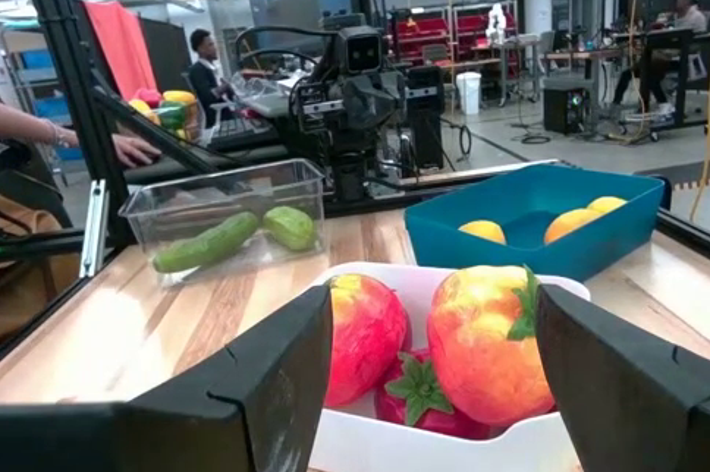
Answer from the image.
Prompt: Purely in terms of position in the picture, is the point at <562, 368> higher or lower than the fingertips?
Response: lower

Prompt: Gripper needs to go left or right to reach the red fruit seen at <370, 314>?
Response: left

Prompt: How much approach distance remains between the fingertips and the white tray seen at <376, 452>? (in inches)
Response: around 4.0 inches

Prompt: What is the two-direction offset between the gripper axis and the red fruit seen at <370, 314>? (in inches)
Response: 0.8 inches left / 4.1 inches down

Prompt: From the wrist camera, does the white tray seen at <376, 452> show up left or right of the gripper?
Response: left

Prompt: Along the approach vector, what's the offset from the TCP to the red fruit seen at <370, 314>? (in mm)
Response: around 169 millimeters

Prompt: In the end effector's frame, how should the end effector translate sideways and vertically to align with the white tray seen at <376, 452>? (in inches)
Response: 0.6 inches left / 5.9 inches down

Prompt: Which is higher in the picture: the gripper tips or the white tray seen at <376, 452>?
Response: the gripper tips

